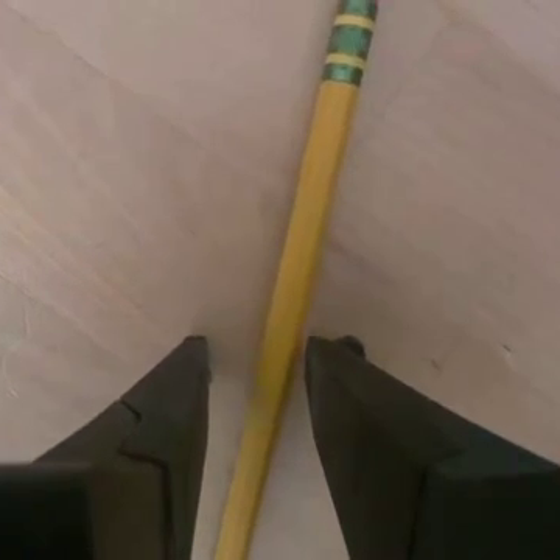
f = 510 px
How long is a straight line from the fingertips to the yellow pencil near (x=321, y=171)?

I'd put it at 0.042 meters.

